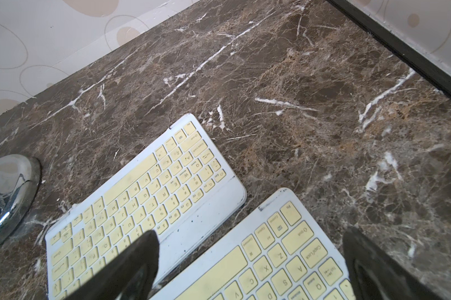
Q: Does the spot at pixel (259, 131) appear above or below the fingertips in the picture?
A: above
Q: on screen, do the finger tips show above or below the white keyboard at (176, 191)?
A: below
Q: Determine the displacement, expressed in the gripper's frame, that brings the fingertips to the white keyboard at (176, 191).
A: left by 9.2 centimetres, down by 7.5 centimetres and forward by 11.0 centimetres
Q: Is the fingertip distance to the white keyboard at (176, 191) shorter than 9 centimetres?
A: no
